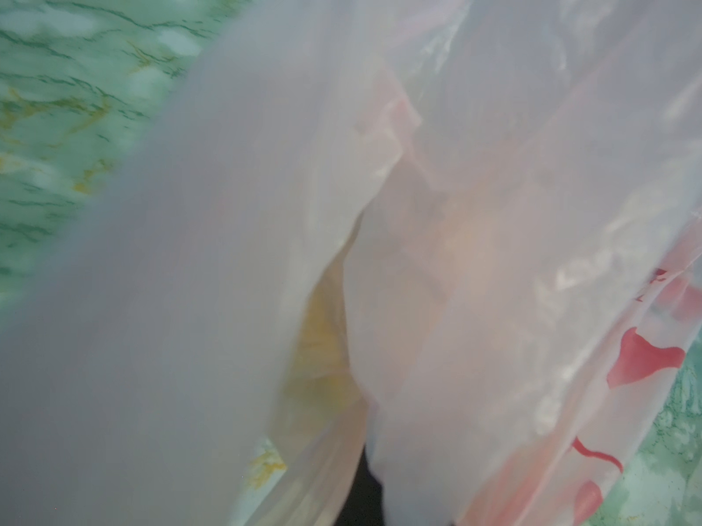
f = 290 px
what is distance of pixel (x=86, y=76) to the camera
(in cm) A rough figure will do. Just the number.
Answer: 14
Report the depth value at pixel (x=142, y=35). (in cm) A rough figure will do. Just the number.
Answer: 15
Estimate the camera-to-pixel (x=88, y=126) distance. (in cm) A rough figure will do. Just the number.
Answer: 13
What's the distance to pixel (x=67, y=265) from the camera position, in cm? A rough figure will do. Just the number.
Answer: 13
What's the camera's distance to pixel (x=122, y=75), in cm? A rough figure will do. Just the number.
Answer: 14
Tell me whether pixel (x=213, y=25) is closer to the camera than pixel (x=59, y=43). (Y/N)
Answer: N
